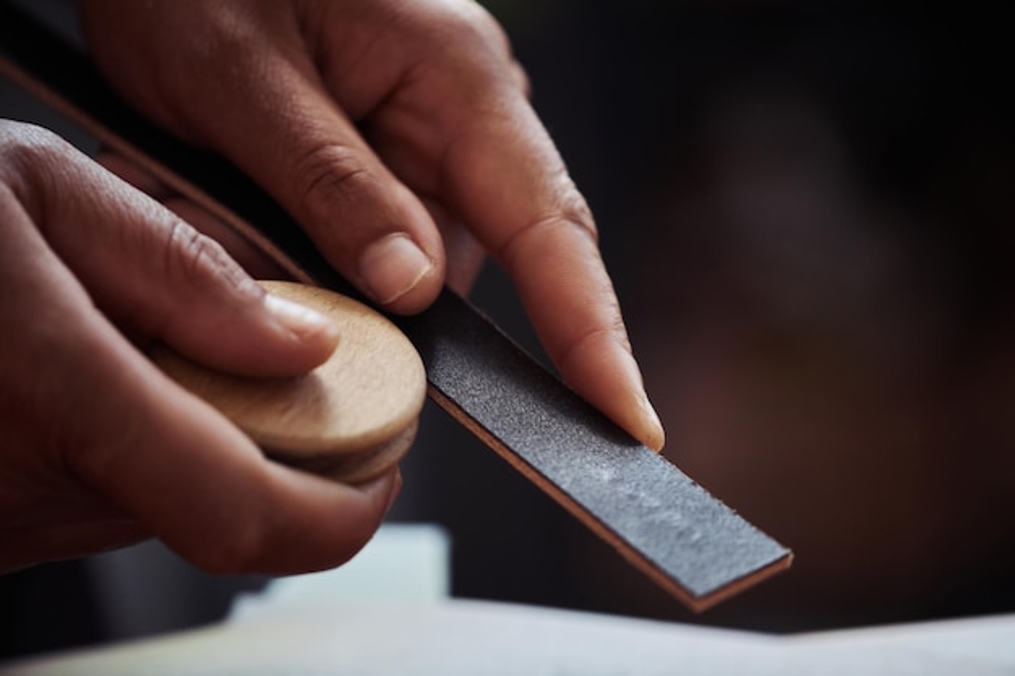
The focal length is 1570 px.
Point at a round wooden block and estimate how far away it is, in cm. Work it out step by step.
Pixel: (325, 399)
Endpoints: (153, 357), (425, 396)
Apparent span = sqrt((425 - 153)**2 + (396 - 357)**2) = 275 px
Physical span ~ 5.6 cm
Depth = focal length * physical span / apparent span = 1570 * 5.6 / 275 = 32.0 cm
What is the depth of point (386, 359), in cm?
33.5
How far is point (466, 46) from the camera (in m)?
0.432
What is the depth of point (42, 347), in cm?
29.4
